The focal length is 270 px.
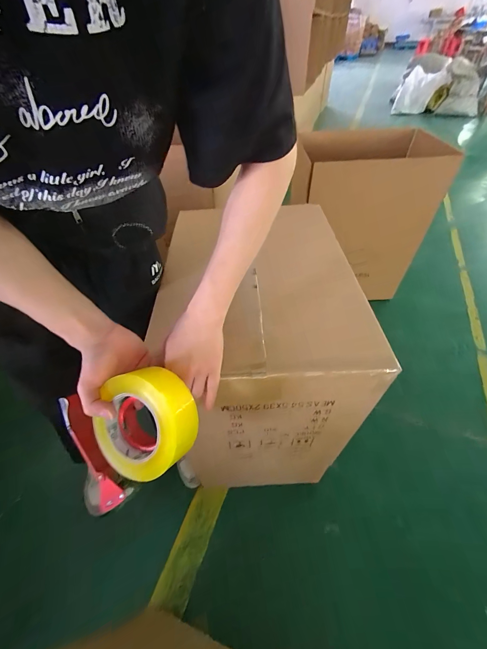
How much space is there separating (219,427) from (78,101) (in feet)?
1.639

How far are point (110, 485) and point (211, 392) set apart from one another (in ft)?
0.541

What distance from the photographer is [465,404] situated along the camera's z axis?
1.164m

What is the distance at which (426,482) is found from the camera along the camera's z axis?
103.2cm

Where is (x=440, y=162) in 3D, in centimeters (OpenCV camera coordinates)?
(79.4, -65.1, 107.8)

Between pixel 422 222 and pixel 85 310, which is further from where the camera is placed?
pixel 422 222

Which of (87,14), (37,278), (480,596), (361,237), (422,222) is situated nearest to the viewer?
(87,14)

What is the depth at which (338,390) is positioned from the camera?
43.8 centimetres

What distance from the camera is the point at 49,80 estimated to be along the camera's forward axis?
0.201 meters

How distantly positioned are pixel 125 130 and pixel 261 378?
0.334 metres

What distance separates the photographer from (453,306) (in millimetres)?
1533

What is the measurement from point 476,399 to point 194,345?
53.31 inches

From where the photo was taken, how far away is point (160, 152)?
29.4 centimetres

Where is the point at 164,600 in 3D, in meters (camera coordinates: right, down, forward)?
(-0.215, 0.748, 0.727)

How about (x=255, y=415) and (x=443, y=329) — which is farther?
(x=443, y=329)

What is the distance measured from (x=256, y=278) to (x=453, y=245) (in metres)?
1.930

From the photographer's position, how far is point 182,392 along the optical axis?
12.82 inches

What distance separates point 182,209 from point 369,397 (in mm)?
673

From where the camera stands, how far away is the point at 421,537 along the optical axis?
2.994 feet

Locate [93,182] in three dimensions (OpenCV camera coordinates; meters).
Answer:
(-0.158, -0.150, 0.283)

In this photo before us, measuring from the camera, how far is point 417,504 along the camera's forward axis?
987 millimetres

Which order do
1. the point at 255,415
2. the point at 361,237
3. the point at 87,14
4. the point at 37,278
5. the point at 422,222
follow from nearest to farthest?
the point at 87,14
the point at 37,278
the point at 255,415
the point at 422,222
the point at 361,237

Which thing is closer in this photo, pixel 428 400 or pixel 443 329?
pixel 428 400
